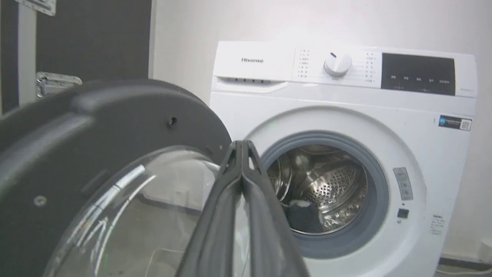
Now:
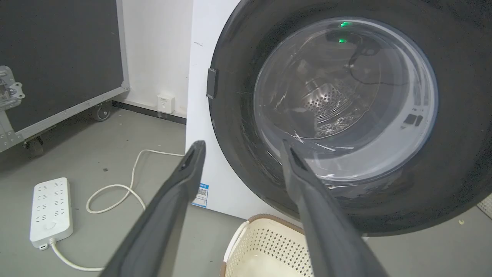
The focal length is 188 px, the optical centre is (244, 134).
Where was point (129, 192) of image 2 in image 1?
out of view
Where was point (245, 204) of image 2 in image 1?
out of view
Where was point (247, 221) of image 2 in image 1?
out of view
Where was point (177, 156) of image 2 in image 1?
hidden
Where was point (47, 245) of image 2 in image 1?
out of view
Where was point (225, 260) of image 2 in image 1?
out of view
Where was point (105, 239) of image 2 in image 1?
out of view
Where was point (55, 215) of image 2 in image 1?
out of view
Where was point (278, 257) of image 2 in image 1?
out of view
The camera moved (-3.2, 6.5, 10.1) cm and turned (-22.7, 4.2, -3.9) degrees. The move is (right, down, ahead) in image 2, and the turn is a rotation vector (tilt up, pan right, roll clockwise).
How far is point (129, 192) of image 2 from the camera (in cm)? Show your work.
In image 1: out of view, so can't triangulate
Estimated depth ≈ 67.8 cm
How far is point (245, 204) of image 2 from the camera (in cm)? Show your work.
In image 1: out of view, so can't triangulate
Estimated depth ≈ 59.7 cm
